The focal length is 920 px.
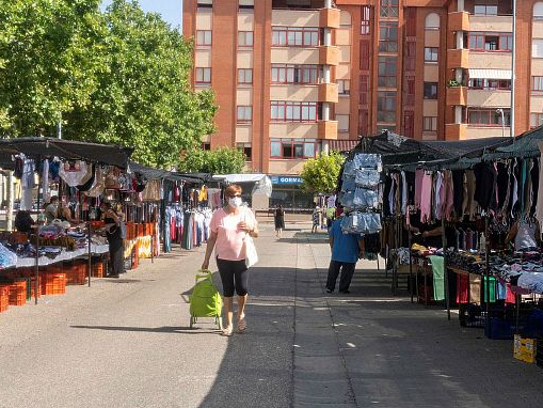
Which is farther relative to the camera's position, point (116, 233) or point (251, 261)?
point (116, 233)

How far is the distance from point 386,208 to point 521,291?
8.24 m

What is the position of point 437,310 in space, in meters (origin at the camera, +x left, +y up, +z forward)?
(-2.90, -1.85, 15.88)

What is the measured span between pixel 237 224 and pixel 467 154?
3.46m

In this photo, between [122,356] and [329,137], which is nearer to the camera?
[122,356]

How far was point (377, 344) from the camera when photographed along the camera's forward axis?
1207 centimetres

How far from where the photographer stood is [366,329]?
1348cm

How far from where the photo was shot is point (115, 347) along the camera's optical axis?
11.4 meters

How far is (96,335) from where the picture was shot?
12366 mm

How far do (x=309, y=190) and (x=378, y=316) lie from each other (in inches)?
2068

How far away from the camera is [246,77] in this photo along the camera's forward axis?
7100 centimetres

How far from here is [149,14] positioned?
47201 millimetres

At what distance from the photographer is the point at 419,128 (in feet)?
238

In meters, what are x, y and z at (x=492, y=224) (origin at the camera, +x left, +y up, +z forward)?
(-4.09, -0.39, 16.83)

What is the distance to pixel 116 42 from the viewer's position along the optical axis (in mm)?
30561

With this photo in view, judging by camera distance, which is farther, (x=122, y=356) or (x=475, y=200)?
(x=475, y=200)

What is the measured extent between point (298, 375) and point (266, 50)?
62311mm

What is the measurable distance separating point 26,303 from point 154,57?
81.8ft

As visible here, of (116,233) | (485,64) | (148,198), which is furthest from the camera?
(485,64)

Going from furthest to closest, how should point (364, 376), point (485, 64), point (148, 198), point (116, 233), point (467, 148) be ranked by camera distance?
point (485, 64) > point (148, 198) > point (116, 233) > point (467, 148) > point (364, 376)

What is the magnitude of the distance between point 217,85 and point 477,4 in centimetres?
2087

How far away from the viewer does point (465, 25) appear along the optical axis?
224 feet

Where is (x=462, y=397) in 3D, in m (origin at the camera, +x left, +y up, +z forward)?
(-1.84, -1.87, 8.79)
